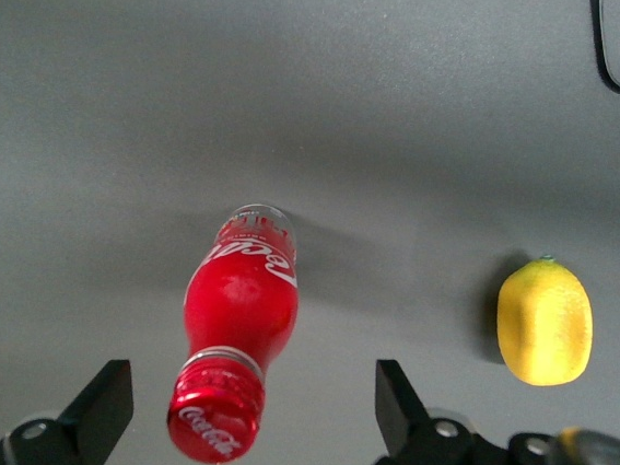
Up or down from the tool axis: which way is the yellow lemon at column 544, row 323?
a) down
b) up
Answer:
a)
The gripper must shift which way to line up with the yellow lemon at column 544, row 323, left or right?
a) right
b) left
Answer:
a)
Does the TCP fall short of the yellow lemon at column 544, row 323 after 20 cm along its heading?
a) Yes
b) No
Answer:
b)
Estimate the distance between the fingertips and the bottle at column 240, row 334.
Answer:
1.5 cm
